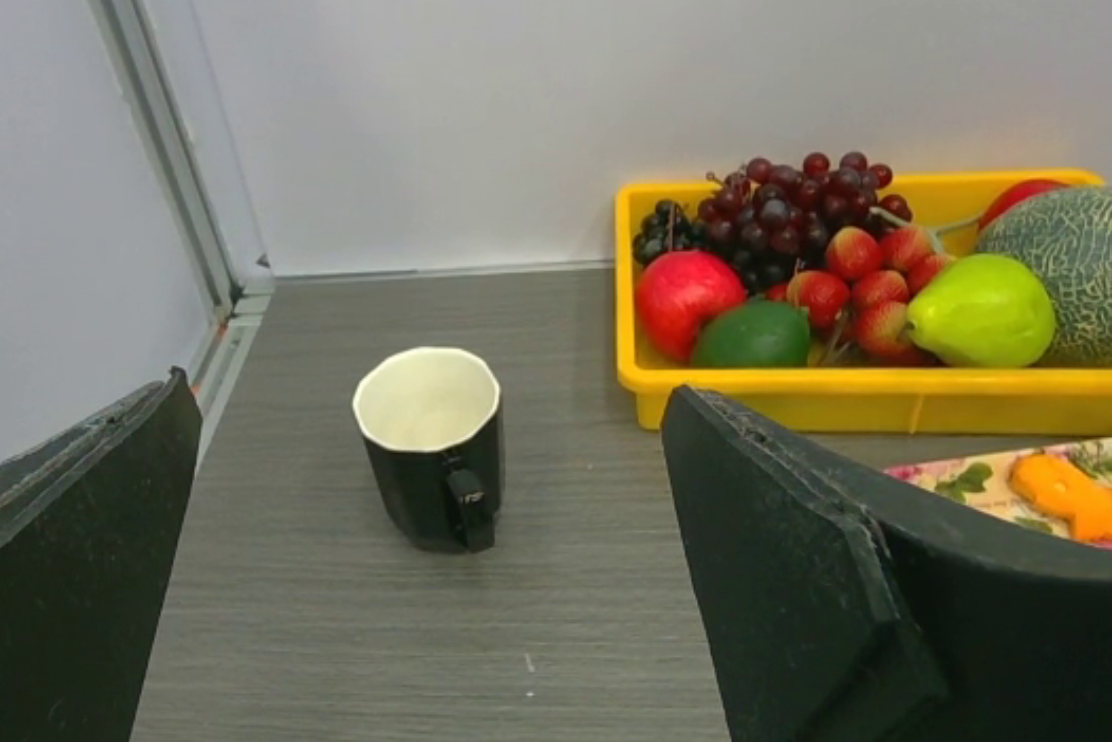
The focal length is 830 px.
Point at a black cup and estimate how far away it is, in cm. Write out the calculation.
Position in the image: (425, 409)
Opposite edges: (428, 347), (428, 548)
Size in pixels = 548 - 347 = 201 px
Actual size ~ 12.1 cm
Depth = focal length * actual size / size in pixels = 830 * 12.1 / 201 = 50.0 cm
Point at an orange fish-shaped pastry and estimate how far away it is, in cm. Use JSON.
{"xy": [1051, 483], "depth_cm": 47.4}
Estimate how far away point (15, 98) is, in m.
0.535
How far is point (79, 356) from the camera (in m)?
0.593
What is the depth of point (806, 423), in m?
0.537
